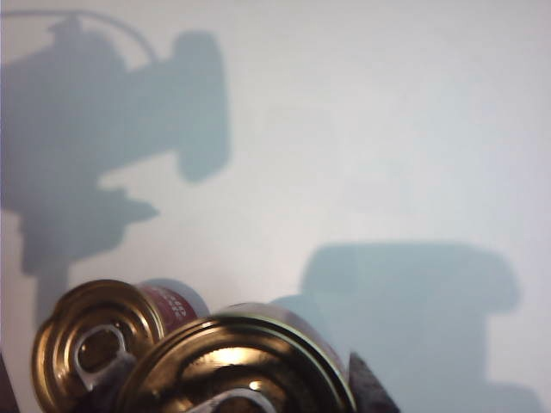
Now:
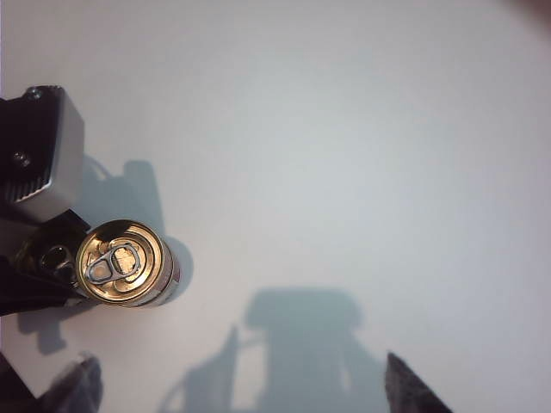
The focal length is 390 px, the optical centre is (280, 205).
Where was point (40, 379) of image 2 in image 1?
out of view
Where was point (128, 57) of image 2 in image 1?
out of view
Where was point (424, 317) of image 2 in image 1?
out of view
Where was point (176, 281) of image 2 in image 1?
out of view
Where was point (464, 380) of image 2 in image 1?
out of view
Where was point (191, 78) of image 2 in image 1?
[413, 17]
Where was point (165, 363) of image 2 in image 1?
out of view
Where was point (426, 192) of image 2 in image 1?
out of view
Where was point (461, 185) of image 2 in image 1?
out of view
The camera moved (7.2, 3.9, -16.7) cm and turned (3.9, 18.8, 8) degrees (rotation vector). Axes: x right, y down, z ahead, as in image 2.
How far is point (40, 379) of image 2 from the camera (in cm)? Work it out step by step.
In image 1: out of view, so can't triangulate
Estimated depth ≈ 28.9 cm
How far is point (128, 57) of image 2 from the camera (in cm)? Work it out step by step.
In image 1: out of view, so can't triangulate
Estimated depth ≈ 37.7 cm
